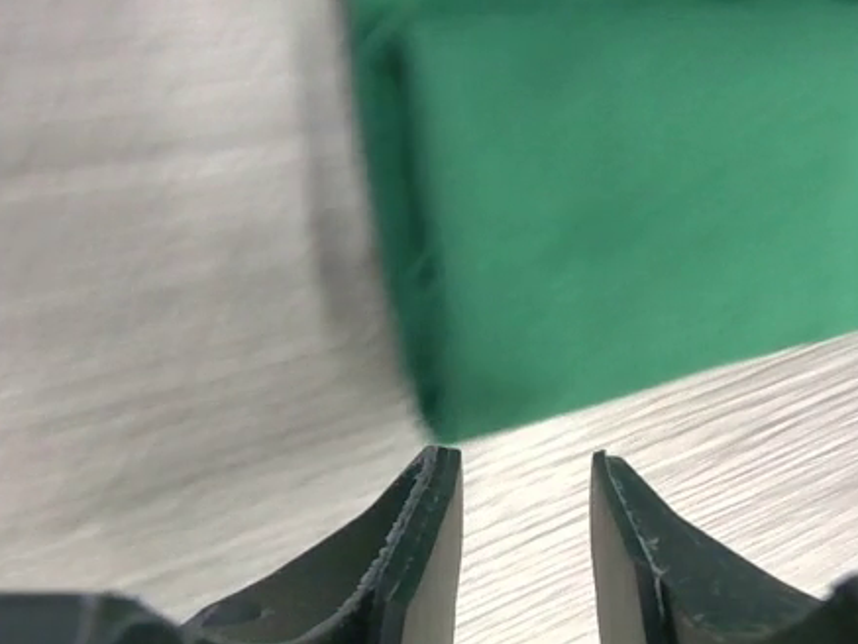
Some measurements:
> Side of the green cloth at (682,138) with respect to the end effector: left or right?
right
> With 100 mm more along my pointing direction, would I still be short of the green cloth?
nope
